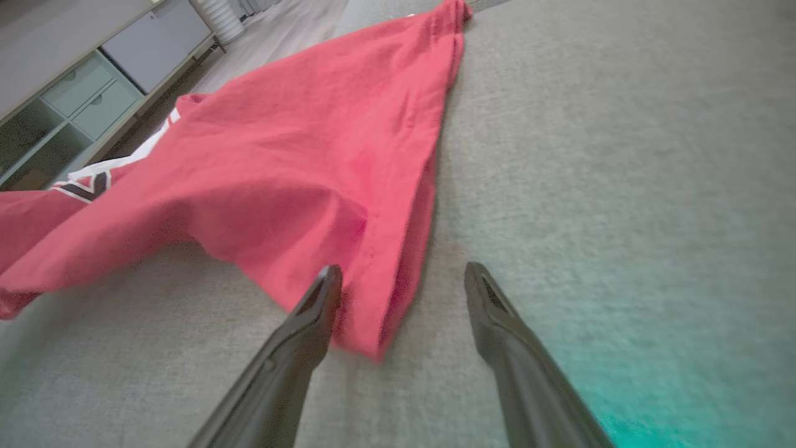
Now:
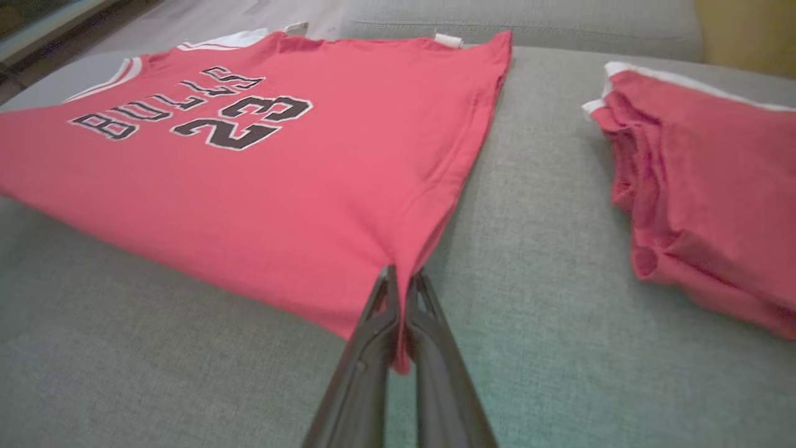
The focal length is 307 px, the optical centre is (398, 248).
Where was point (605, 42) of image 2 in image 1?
out of view
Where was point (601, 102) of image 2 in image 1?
out of view
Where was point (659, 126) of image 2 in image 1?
out of view
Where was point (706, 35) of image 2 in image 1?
out of view
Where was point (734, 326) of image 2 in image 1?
out of view
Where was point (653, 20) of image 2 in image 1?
out of view
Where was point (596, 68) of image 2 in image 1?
out of view
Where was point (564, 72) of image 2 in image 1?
out of view
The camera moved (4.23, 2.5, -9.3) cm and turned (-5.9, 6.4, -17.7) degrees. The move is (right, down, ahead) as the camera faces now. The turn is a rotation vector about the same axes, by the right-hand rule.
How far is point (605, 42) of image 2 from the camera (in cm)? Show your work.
Same point in image 1: out of view, so can't triangulate
Estimated depth ≈ 39.6 cm
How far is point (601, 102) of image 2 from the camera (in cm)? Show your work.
Same point in image 1: out of view, so can't triangulate
Estimated depth ≈ 19.8 cm
